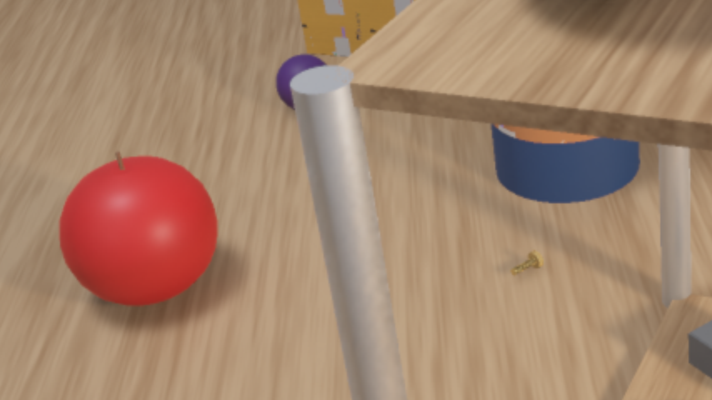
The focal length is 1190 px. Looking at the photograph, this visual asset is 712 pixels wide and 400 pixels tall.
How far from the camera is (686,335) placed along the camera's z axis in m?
0.56

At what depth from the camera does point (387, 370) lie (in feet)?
1.00

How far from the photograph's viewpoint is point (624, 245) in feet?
2.10

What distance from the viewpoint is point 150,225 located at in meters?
0.62

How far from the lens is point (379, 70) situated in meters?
0.27

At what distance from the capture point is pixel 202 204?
0.64m
